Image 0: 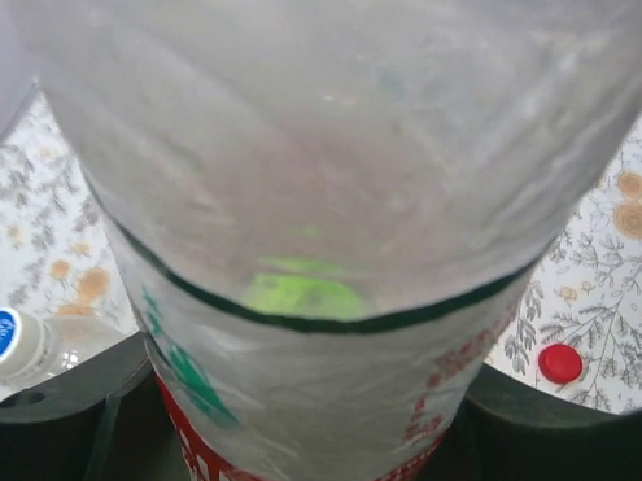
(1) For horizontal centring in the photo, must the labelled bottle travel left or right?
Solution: Right
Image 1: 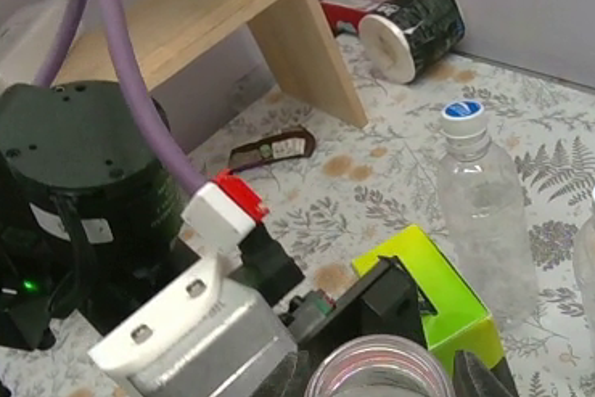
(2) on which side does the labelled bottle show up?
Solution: Right
